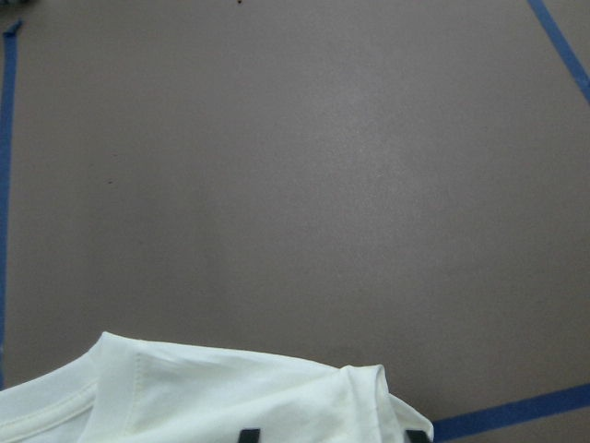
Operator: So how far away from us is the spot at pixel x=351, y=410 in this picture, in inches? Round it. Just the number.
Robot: 8
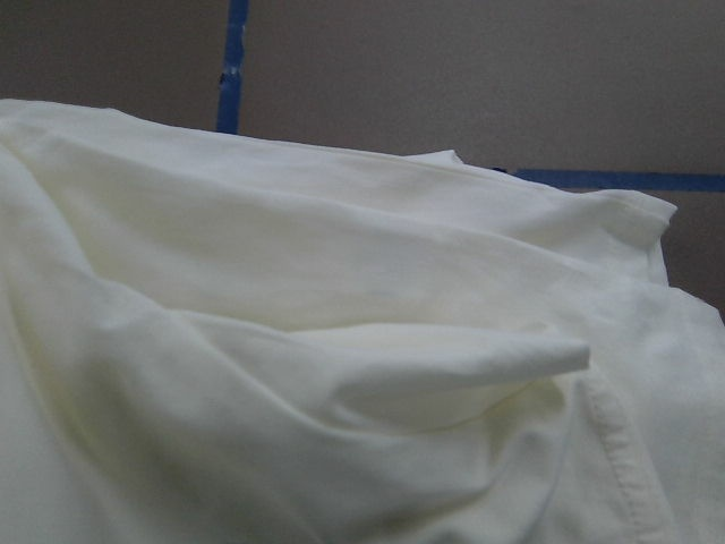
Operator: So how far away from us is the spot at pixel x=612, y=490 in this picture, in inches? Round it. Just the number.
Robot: 7
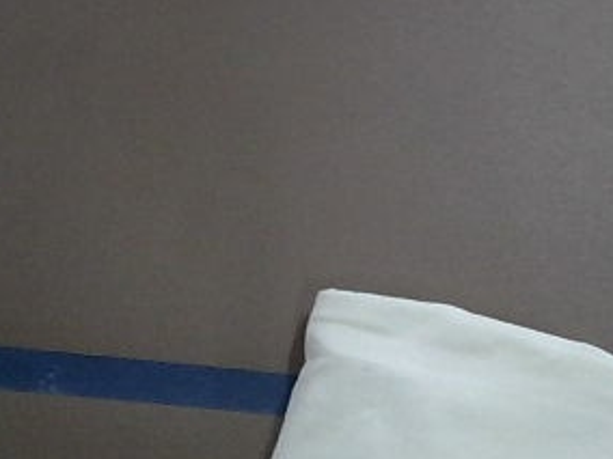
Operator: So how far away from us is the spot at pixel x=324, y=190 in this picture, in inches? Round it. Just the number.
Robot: 10
